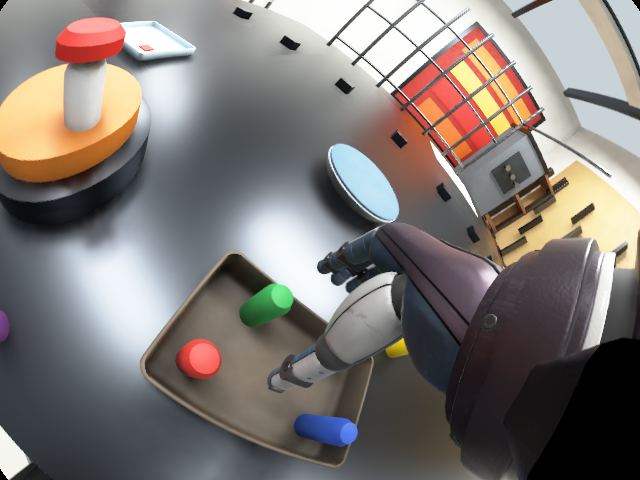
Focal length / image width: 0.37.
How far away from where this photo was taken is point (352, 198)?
32.1cm

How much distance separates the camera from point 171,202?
0.182 m

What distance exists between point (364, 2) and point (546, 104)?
334.2 cm

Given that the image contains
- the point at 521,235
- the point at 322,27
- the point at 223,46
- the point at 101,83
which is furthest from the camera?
the point at 322,27

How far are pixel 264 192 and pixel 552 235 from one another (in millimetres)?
3014

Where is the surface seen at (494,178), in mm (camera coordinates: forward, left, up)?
(2199, -2052, 723)

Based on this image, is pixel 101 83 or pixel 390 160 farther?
pixel 390 160

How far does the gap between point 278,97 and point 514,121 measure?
4.118 meters

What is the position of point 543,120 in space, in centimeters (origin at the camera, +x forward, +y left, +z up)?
(224.8, -360.8, 192.9)

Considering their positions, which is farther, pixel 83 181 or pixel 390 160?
pixel 390 160

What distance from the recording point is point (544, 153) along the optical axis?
2.560 meters

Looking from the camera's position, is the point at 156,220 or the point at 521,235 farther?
the point at 521,235

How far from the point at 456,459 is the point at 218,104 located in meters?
0.693

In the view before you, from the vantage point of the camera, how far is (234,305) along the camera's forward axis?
176mm

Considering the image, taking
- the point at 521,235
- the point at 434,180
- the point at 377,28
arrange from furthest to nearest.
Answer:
the point at 377,28 > the point at 521,235 > the point at 434,180

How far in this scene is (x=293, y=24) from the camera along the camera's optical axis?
1.385 m

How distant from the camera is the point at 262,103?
14.33 inches

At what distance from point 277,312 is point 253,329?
0.048 metres

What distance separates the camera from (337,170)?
32.4 cm

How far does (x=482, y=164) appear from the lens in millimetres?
2225

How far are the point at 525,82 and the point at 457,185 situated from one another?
298.8cm

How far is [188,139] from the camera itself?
0.738ft

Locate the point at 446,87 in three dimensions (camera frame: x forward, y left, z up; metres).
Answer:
(2.698, -1.904, 2.295)
